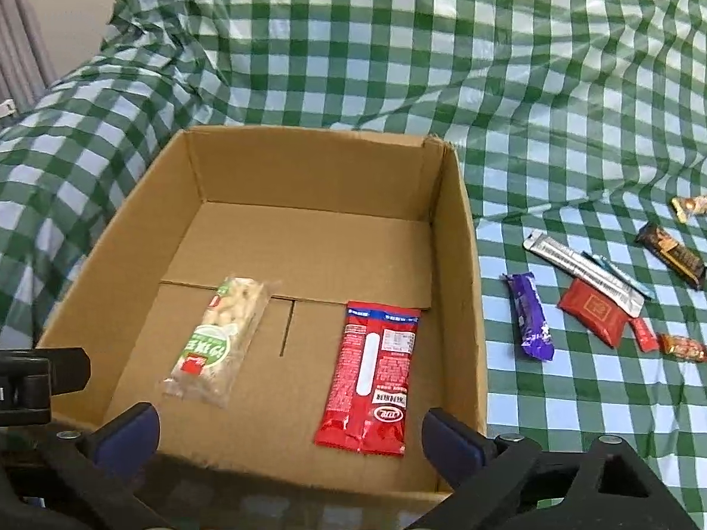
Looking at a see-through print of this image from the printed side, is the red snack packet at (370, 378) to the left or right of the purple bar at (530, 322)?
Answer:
Left
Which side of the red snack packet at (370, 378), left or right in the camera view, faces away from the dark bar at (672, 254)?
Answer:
Left
